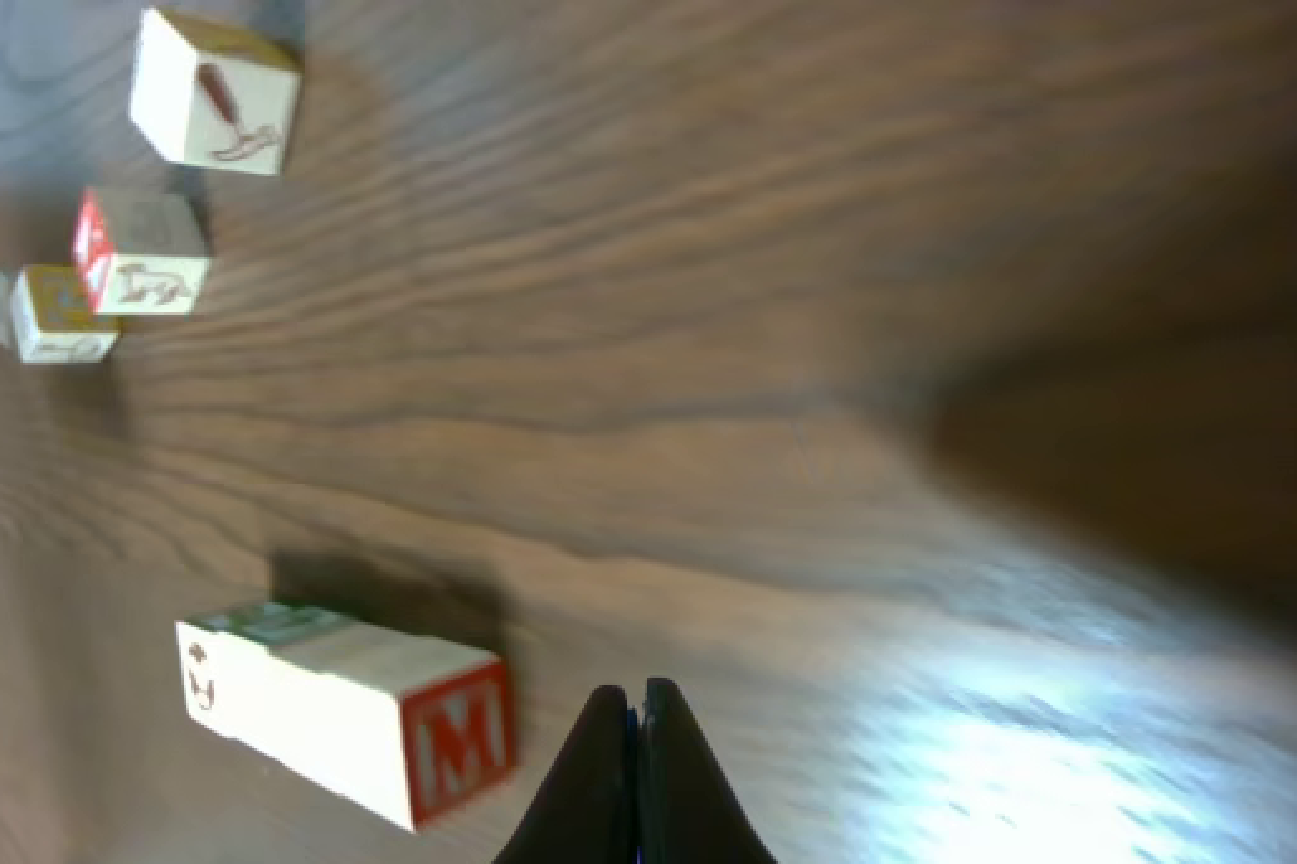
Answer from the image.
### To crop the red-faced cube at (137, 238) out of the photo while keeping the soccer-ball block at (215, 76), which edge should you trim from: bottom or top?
Bottom

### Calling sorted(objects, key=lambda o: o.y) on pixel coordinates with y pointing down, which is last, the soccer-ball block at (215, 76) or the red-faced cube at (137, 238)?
The red-faced cube

